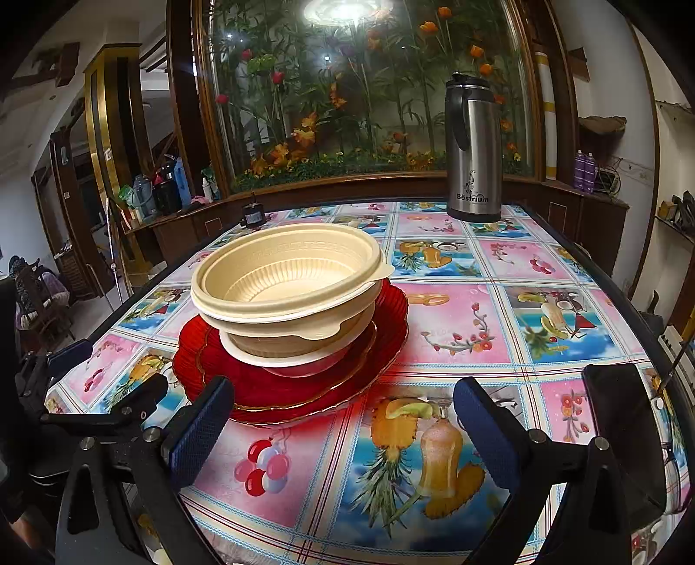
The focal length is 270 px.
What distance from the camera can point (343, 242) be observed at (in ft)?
0.773

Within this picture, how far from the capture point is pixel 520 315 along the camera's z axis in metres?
0.243

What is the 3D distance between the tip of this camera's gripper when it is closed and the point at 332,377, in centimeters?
6.2

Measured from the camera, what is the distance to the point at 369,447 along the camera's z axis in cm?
16.0

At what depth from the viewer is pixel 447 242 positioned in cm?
41.6

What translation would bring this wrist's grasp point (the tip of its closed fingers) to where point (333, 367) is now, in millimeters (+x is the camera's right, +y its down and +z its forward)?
(-8, 15, 71)

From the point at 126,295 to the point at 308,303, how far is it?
2557mm

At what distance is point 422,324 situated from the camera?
0.847 feet

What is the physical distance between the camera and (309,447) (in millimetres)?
165

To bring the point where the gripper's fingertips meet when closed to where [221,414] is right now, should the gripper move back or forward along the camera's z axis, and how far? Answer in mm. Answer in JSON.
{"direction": "back", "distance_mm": 38}

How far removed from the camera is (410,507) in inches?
4.70

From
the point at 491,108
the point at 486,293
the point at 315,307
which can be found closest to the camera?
the point at 315,307

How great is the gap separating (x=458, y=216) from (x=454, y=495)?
51.7 cm

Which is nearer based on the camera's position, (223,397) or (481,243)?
(223,397)

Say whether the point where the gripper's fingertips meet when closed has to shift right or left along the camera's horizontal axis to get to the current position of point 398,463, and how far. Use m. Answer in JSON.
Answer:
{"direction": "right", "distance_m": 0.035}

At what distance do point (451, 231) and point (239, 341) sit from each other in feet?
1.375

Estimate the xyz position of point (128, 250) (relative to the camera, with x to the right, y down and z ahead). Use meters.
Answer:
(-1.872, -0.438, 1.746)

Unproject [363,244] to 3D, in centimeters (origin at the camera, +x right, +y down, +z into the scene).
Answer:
(1.6, -4.5, 21.3)

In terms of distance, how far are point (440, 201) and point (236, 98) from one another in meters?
1.379

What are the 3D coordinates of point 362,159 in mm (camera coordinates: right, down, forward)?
(102, -738, 1264)

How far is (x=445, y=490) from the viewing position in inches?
4.87

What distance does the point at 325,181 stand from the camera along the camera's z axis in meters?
1.269

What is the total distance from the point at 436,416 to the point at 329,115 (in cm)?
141.8

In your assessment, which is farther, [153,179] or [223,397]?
[153,179]

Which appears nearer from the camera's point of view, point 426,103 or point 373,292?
point 373,292

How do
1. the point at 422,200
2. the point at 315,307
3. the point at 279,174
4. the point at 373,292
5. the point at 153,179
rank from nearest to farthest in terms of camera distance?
the point at 315,307 < the point at 373,292 < the point at 422,200 < the point at 279,174 < the point at 153,179

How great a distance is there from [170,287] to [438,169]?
1.269m
